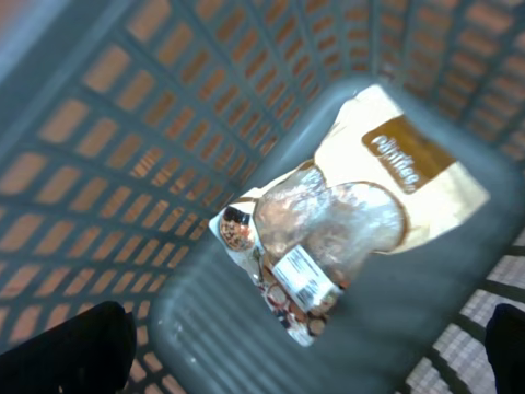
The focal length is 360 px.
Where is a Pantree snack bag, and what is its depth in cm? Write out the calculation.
Position in the image: (382, 193)
Endpoints: (259, 289), (429, 141)
Span in the image = √((429 − 259)² + (289 − 141)²) = 225 px
True span ≈ 21.8 cm
Distance = focal length × true span ÷ span in the image = 360 × 21.8 ÷ 225 = 34.9 cm
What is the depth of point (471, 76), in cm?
27.0
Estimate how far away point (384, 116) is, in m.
0.354
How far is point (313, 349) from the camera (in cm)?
33.8
